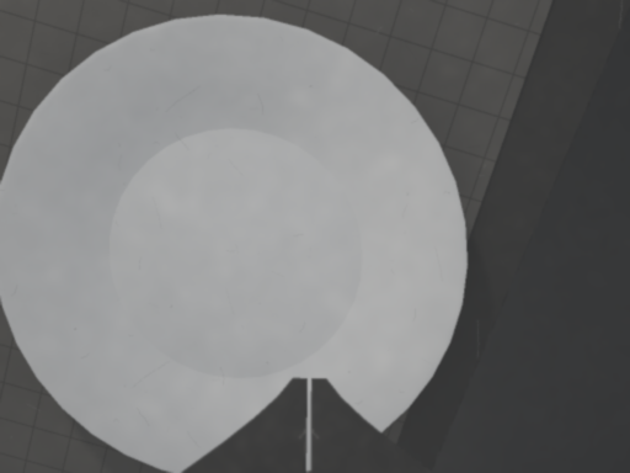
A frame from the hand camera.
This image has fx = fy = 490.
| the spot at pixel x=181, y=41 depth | 23.9 cm. |
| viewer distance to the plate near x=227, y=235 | 27.0 cm. |
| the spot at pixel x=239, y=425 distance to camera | 27.8 cm. |
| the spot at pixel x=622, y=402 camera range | 101.1 cm. |
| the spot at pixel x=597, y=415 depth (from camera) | 101.6 cm. |
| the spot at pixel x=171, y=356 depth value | 28.1 cm. |
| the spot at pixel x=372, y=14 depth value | 25.4 cm. |
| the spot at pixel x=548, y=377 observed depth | 100.5 cm. |
